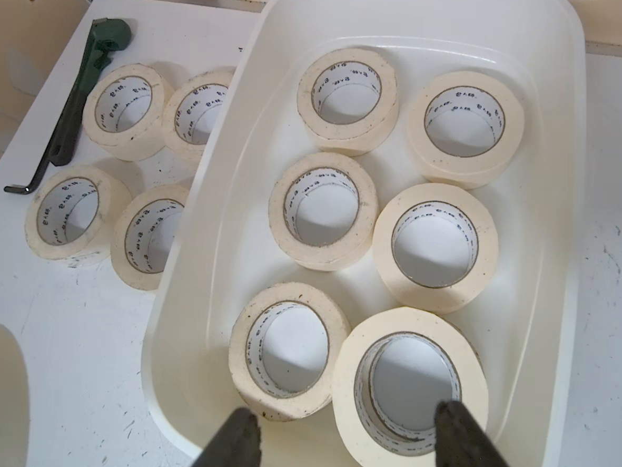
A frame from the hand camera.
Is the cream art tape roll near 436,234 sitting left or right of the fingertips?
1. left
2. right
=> 2.
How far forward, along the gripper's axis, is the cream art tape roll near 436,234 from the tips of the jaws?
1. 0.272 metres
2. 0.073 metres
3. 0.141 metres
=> 1.
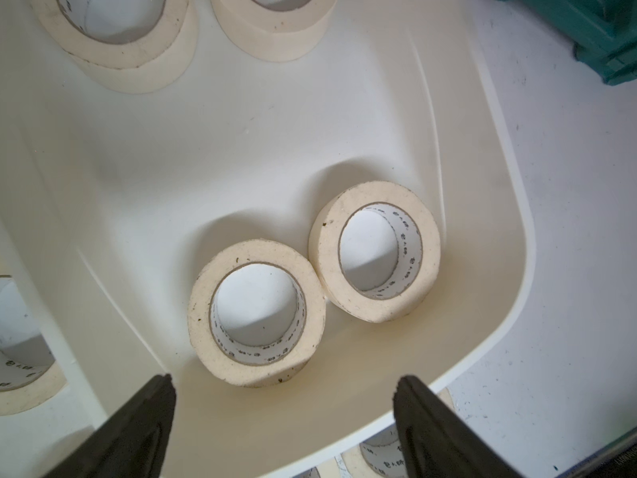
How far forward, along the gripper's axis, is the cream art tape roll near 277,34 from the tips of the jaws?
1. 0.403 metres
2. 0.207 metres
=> 2.
